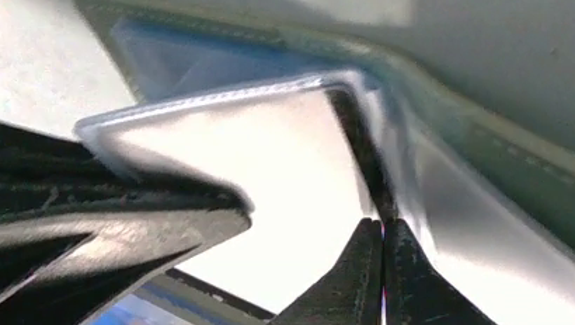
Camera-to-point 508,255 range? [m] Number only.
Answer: 0.126
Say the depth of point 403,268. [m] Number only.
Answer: 0.105
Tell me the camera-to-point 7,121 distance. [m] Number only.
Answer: 0.284
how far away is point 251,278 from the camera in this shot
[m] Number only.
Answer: 0.295
